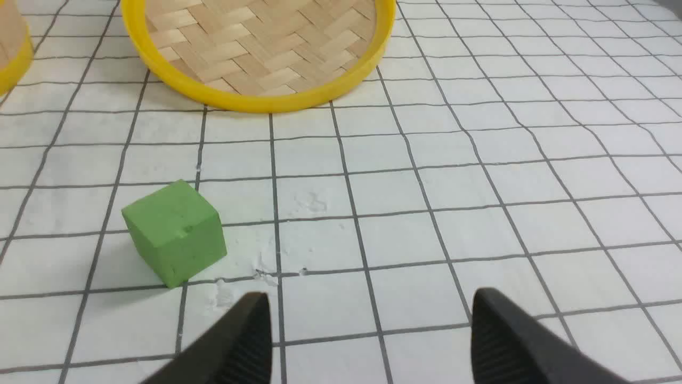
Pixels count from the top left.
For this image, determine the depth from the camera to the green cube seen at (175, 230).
Roughly 22.6 cm from the viewpoint.
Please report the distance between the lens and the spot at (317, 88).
Approximately 35.8 cm.
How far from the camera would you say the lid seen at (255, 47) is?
I'd estimate 39.4 cm.
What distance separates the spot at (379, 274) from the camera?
Looks like 25.7 cm.
